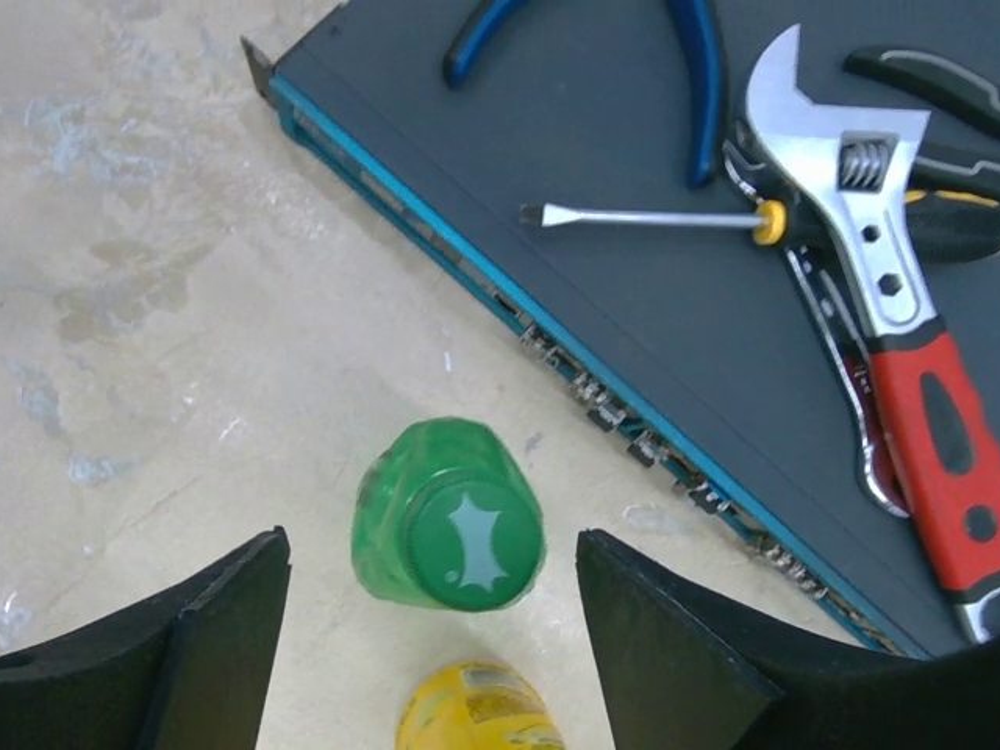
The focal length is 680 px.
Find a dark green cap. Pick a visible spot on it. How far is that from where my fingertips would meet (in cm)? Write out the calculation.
Where the fingertips would meet: pixel (432, 550), depth ≈ 14.6 cm
Dark green cap: pixel (474, 539), depth ≈ 14.0 cm
Ahead = object depth - fingertip depth = 14.0 - 14.6 = -0.6 cm
Right of the fingertips ≈ 0.9 cm
Down from the fingertips ≈ -0.3 cm
Distance = √(ahead² + right² + down²) = √((-0.6)² + 0.9² + (-0.3)²) = 1.1 cm
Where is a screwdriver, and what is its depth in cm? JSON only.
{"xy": [963, 225], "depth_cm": 26.4}
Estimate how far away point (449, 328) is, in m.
0.312
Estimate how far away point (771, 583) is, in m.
0.309
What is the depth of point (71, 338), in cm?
29.7
